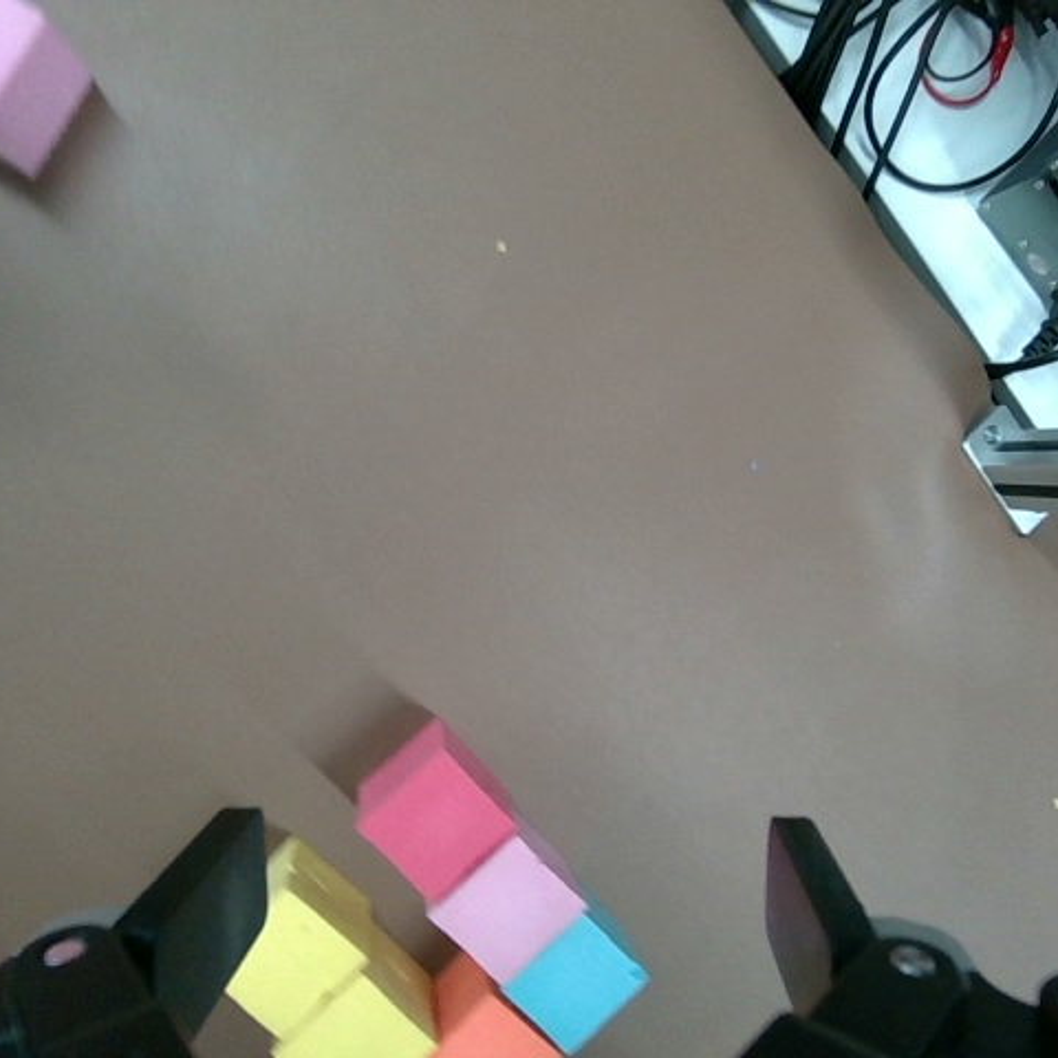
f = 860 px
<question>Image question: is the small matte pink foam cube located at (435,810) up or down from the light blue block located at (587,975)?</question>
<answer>Up.</answer>
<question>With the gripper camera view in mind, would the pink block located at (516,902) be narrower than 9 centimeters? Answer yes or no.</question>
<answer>Yes.</answer>
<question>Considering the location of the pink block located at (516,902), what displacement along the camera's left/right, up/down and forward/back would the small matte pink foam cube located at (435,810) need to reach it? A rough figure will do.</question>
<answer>4 centimeters to the right, 5 centimeters down, 1 centimeter forward.</answer>
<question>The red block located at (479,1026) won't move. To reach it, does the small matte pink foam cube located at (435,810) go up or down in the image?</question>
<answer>Down.</answer>
